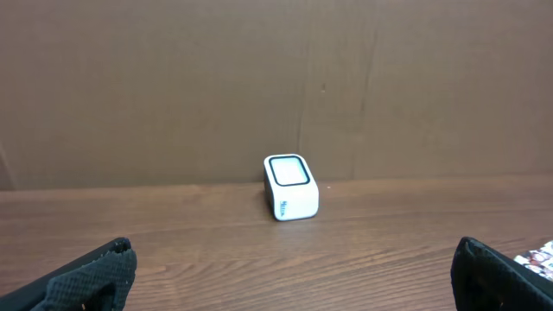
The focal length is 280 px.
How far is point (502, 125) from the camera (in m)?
0.722
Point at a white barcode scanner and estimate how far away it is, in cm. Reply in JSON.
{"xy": [290, 186], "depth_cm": 53.5}
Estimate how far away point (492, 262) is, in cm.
7.5
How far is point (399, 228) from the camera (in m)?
0.538
